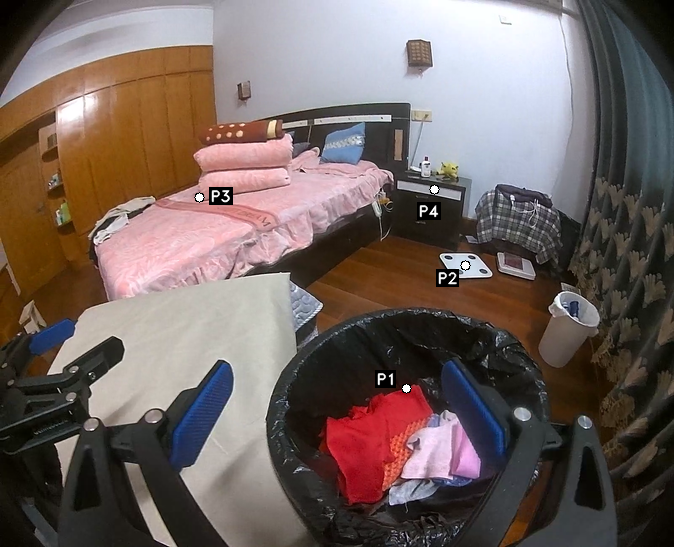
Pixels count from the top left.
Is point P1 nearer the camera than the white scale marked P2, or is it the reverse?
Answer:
point P1
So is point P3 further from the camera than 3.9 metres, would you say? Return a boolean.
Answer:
false
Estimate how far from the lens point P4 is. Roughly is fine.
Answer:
1.6 metres
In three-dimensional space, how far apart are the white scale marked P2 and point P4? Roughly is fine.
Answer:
0.5 metres
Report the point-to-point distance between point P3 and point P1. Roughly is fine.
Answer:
1.8 metres
